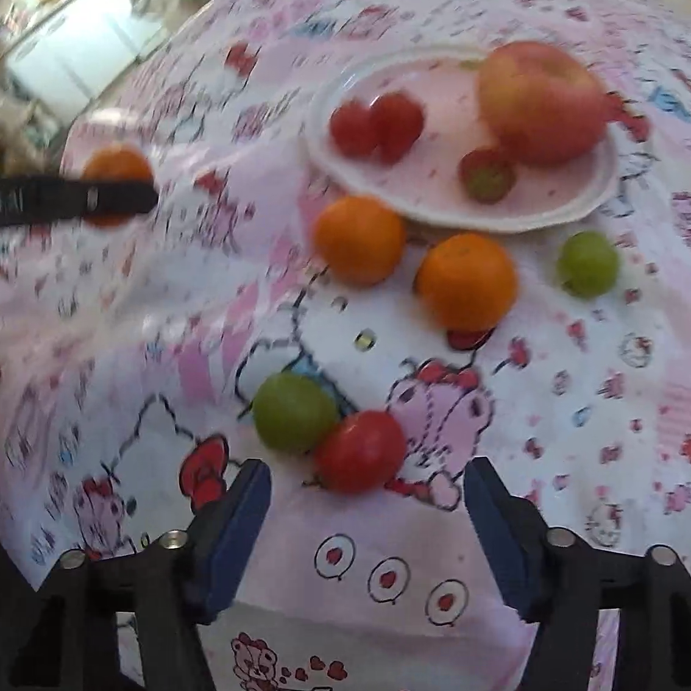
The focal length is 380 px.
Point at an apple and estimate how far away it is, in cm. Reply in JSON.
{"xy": [542, 105], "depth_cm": 14.0}
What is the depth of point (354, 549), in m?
0.132
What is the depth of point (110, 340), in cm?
17.9
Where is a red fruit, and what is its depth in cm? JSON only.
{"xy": [397, 114], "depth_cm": 18.3}
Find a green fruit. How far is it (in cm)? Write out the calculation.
Position in the image: (295, 414)
Edge pixels: (260, 386), (320, 441)
Span in the image = √((320 − 260)² + (441 − 386)²) = 81 px
Real span ≈ 3.1 cm
Distance = focal length × real span / span in the image = 380 × 3.1 / 81 = 14.5 cm
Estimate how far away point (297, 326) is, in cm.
16.8
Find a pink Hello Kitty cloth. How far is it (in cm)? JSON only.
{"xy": [583, 425], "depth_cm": 14.2}
